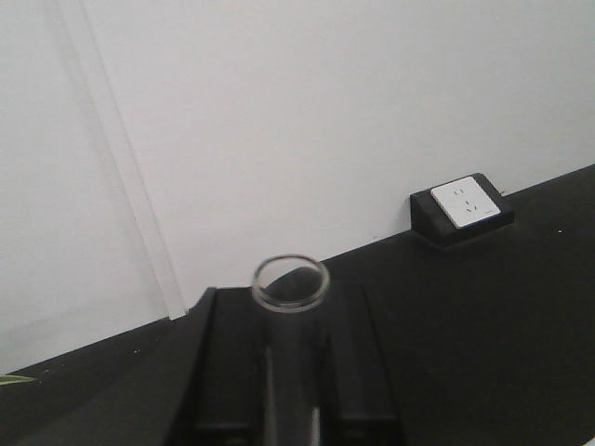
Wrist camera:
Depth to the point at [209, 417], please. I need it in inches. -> approximately 3.1 inches
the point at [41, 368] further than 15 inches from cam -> yes
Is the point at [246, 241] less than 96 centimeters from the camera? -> yes
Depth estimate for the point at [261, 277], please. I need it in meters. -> approximately 0.100 meters
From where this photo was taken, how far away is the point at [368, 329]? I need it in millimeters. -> approximately 98 millimeters
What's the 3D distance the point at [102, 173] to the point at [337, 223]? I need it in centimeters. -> approximately 37.8 centimeters
